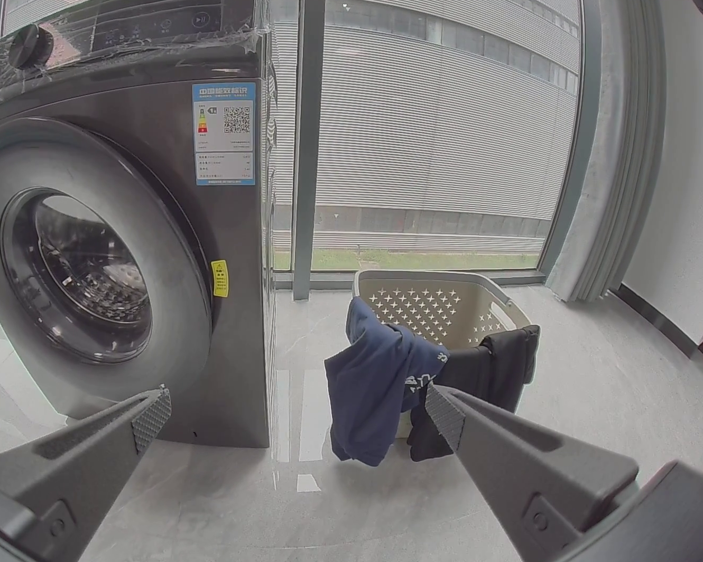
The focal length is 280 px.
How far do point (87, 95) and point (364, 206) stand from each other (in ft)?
3.484

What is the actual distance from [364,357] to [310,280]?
0.780m

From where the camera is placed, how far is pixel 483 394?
0.533m

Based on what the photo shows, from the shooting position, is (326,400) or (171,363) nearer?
(171,363)

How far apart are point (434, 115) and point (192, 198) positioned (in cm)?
110.7

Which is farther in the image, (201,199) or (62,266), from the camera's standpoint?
(62,266)

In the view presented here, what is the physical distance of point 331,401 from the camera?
522 millimetres

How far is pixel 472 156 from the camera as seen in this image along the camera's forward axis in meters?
1.165

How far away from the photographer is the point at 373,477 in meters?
0.575

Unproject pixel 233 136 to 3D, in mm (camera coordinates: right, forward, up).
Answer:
(-118, 242, 150)

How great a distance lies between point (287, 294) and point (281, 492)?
0.781 m

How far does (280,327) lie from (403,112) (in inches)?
38.16

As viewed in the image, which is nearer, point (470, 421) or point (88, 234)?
point (470, 421)

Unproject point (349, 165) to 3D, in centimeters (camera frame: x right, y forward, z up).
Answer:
(0.1, 105.6, 46.4)

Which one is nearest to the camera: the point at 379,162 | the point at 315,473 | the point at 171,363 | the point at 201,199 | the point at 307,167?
the point at 201,199

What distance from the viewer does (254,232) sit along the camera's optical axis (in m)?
0.304

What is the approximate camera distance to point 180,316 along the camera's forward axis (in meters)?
0.293

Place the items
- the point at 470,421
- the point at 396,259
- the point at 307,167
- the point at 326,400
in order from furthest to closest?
the point at 396,259 > the point at 307,167 > the point at 326,400 > the point at 470,421

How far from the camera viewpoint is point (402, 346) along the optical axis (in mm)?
456

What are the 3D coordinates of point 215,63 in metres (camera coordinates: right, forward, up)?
(-0.125, 0.198, 0.216)

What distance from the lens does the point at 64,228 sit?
0.944 feet

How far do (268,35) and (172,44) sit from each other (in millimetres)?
99

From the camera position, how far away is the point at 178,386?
347 mm
